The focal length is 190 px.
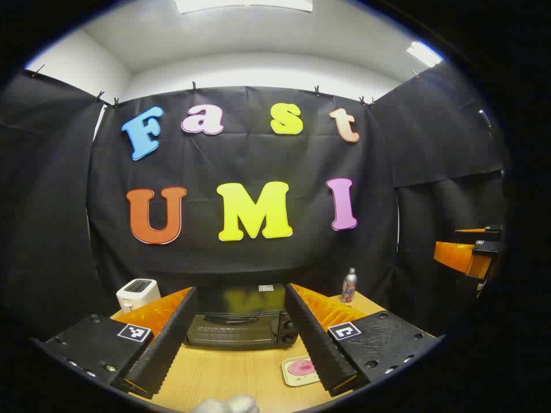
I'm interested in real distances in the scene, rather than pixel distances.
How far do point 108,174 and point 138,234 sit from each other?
15.17 inches

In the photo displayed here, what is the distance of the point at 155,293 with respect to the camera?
1.696ft

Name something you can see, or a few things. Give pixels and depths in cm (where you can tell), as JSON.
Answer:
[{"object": "closed electric oven", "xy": [239, 324], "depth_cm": 33.7}, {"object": "white toaster", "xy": [137, 292], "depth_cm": 41.8}, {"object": "pale wooden table", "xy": [221, 376]}, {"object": "bottle", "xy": [348, 285], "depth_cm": 62.8}]

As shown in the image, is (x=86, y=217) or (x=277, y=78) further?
(x=277, y=78)

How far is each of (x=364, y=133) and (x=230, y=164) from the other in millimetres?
822

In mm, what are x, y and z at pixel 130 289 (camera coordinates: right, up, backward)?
(-494, -337, -430)

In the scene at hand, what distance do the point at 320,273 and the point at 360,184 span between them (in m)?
0.55

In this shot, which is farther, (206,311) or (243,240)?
(243,240)

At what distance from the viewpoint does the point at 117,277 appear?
0.58 metres

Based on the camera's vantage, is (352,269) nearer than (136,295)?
No

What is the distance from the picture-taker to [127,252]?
23.98 inches

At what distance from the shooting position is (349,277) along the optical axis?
63.6 cm

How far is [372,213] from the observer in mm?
906

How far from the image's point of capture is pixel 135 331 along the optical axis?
0.159 ft

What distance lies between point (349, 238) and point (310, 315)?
0.86m

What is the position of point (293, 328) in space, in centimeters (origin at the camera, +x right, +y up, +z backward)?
(6.0, -33.0, -34.8)

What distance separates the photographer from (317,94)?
957mm

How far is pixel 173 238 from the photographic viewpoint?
684 millimetres
